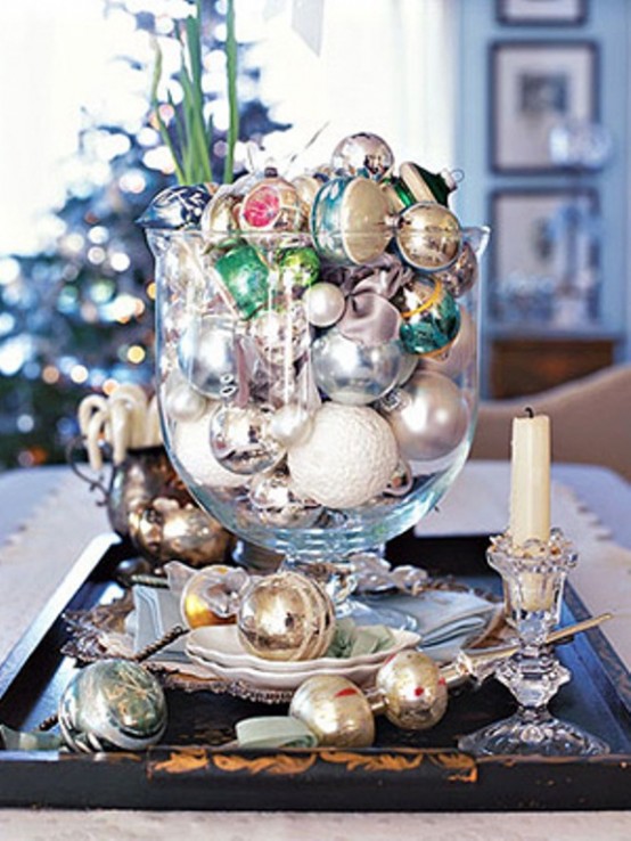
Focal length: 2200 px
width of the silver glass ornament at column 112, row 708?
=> 0.06 metres.
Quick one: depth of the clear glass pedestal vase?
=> 1.41 metres.
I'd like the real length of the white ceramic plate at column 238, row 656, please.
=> 0.15 metres.
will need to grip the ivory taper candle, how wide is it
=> 0.02 metres.
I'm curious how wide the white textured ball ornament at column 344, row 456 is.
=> 0.07 metres.
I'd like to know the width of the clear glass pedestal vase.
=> 0.24 metres.
